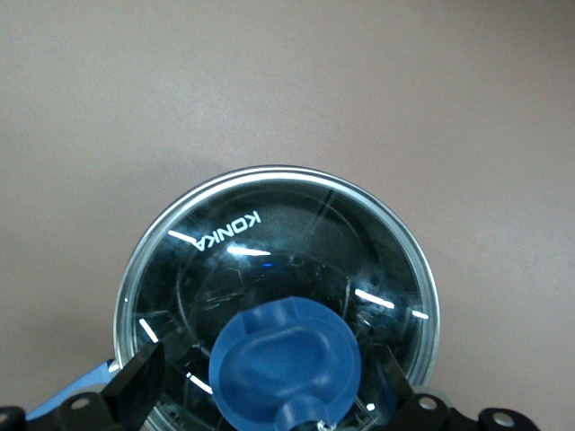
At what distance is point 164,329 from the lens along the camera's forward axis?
0.177 meters

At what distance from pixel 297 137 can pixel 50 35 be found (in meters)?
0.195

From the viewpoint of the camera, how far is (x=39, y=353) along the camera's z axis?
0.261 meters

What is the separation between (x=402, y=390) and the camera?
4.50 inches

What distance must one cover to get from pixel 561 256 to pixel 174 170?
1.046 ft

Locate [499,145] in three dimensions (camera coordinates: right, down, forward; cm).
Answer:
(16.7, -6.0, 27.7)

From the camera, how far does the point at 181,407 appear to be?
17.9cm

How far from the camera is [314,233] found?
177mm

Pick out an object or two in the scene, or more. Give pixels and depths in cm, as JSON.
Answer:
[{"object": "blue knob", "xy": [287, 363], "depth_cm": 13.5}]

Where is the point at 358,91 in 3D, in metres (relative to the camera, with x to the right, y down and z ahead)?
(0.053, -0.099, 0.268)

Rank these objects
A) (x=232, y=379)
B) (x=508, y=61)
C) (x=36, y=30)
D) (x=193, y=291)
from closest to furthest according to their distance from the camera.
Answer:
1. (x=232, y=379)
2. (x=193, y=291)
3. (x=36, y=30)
4. (x=508, y=61)

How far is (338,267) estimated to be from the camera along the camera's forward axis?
178 mm

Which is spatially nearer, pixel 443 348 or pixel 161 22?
pixel 161 22

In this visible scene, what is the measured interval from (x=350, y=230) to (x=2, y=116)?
0.869 feet

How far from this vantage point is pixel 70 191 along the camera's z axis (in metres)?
0.258

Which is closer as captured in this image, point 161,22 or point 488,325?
point 161,22

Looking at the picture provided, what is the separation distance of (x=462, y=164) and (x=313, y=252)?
171 mm

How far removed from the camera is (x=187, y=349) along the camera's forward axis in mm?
177
